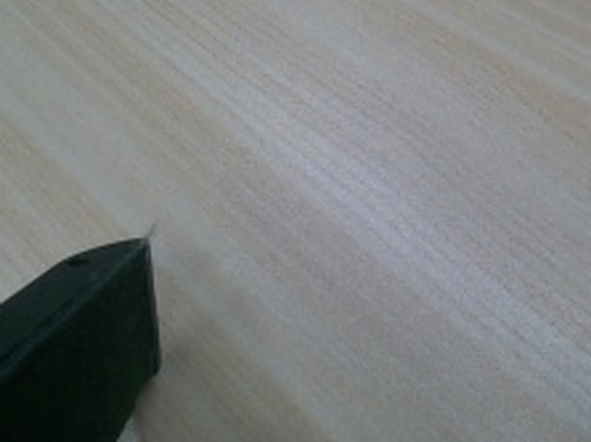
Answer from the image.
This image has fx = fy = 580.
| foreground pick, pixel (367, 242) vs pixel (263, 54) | pixel (367, 242) |
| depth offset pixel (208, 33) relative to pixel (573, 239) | 34 millimeters |
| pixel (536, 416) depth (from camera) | 89 millimeters |
